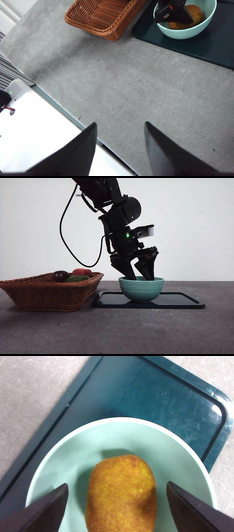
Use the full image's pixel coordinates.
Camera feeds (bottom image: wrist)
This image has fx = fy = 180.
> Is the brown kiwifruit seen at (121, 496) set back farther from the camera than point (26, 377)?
no
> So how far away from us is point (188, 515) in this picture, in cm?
9.0 cm
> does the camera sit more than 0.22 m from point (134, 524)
no
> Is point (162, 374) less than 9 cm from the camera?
no
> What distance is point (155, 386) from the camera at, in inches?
7.4 in
